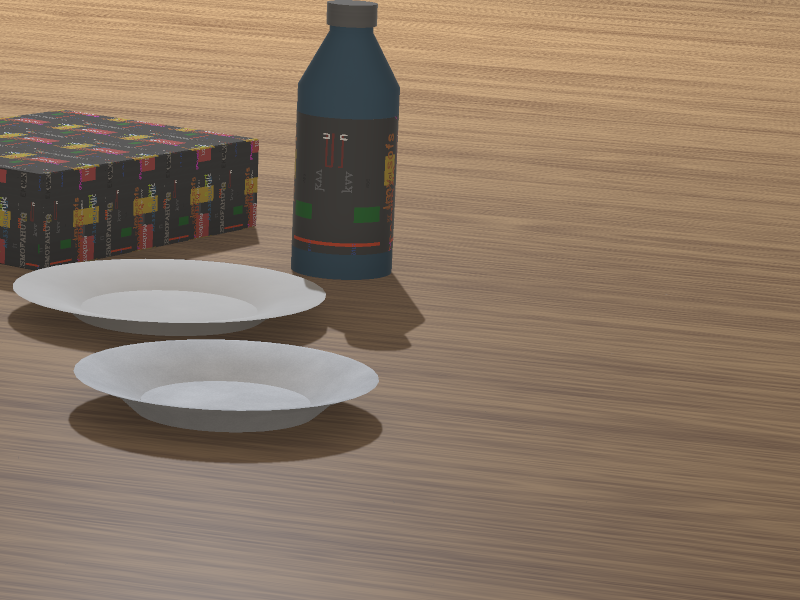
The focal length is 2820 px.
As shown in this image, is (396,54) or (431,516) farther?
(396,54)

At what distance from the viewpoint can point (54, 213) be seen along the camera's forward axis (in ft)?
5.431

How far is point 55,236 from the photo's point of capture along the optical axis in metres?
1.659

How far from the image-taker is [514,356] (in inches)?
58.68

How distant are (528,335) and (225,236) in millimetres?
311

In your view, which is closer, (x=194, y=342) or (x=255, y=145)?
(x=194, y=342)

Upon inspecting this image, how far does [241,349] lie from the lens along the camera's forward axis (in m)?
1.410

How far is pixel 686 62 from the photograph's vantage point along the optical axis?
2.823m

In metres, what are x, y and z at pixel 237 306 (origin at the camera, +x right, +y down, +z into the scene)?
(-0.090, 0.004, 1.563)

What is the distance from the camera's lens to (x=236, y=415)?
1.290 m

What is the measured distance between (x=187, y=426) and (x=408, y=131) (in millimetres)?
989

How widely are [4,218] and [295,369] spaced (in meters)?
0.335

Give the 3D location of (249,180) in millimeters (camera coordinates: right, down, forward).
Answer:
(-97, -77, 1811)

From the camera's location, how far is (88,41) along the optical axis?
276.7 centimetres

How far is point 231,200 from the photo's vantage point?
1798 mm

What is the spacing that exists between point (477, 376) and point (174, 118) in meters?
0.890

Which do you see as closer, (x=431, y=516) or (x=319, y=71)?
(x=431, y=516)
